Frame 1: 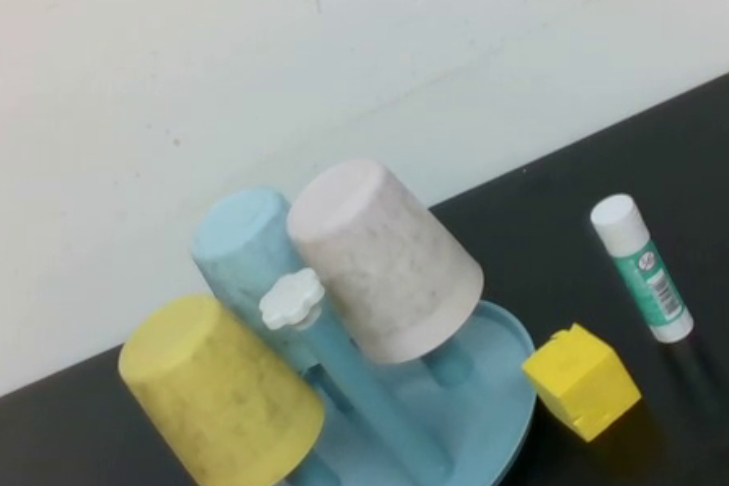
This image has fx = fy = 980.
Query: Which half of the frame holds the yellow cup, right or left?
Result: Left.
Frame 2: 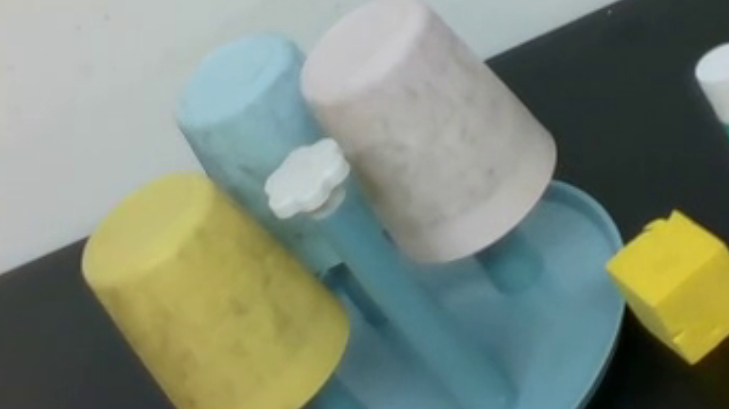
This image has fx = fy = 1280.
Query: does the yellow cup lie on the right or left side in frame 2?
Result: Left.
